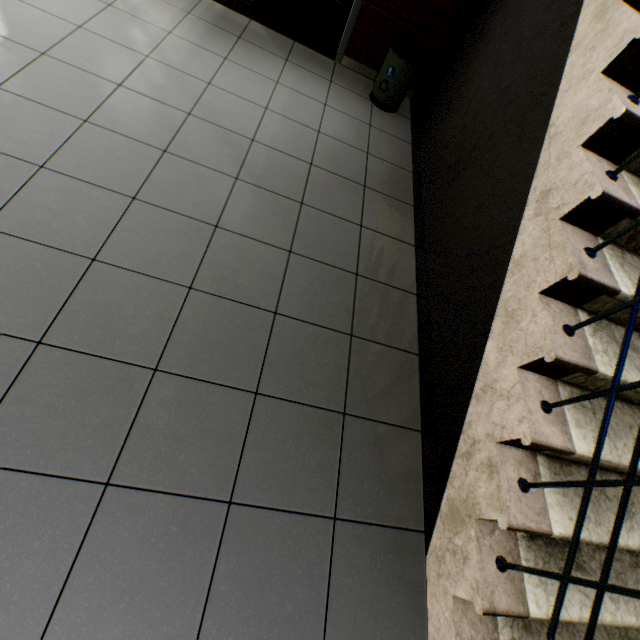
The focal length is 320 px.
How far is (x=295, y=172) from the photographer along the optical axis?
8.48 ft

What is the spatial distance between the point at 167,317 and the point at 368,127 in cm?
286

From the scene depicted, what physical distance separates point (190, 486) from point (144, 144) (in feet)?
7.14

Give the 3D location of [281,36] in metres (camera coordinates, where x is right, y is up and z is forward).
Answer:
(-0.43, 3.16, 3.57)

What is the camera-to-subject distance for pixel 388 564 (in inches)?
59.6

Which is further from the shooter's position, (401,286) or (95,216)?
(401,286)

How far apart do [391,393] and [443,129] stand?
2607 millimetres

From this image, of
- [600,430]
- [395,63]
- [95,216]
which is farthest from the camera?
[395,63]

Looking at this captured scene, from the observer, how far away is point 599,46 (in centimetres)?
146

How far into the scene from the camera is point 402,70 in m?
3.22

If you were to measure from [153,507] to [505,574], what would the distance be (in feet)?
4.85

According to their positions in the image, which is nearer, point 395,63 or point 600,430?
point 600,430

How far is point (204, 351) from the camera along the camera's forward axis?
1680mm

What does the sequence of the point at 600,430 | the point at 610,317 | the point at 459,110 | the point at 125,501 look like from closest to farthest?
1. the point at 600,430
2. the point at 125,501
3. the point at 610,317
4. the point at 459,110

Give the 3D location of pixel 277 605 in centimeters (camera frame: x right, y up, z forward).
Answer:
(-17, -117, 131)

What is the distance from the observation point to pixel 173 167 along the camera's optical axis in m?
2.18

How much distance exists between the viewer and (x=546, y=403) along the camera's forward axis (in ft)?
4.39

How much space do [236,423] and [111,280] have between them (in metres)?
1.00

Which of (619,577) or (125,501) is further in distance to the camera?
(619,577)

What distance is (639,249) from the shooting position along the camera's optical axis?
149cm

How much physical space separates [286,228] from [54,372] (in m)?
1.55

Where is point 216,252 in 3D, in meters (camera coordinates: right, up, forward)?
(-0.64, 0.42, 1.98)

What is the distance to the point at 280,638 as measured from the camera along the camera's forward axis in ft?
4.15
